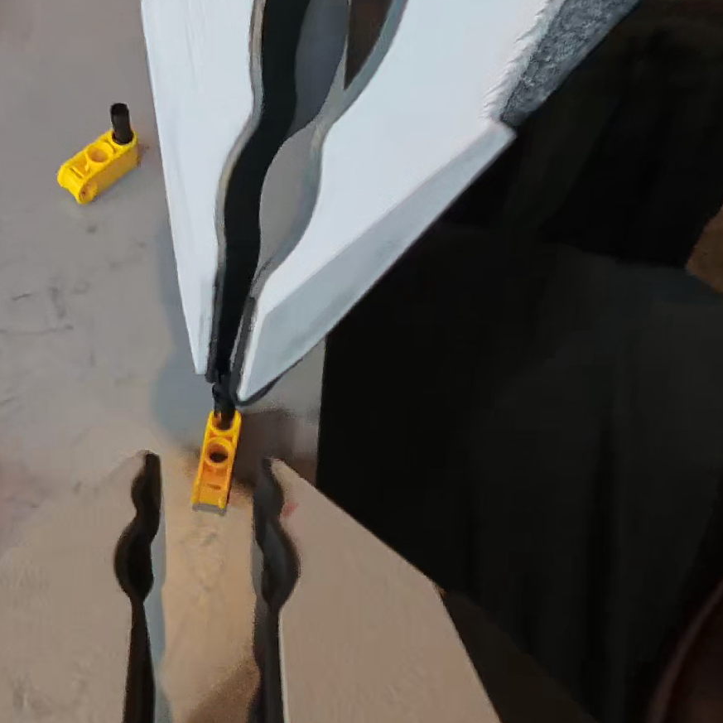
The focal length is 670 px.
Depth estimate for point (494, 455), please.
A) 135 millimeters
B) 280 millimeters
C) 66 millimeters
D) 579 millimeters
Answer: B
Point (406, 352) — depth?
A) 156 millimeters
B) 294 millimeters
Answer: B
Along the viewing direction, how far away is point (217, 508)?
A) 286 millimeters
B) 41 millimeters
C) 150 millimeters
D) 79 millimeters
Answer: C
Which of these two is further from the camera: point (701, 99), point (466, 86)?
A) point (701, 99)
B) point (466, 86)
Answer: A
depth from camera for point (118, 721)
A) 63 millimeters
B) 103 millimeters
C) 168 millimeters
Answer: A
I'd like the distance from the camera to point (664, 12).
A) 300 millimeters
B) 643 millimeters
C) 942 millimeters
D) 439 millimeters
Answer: B
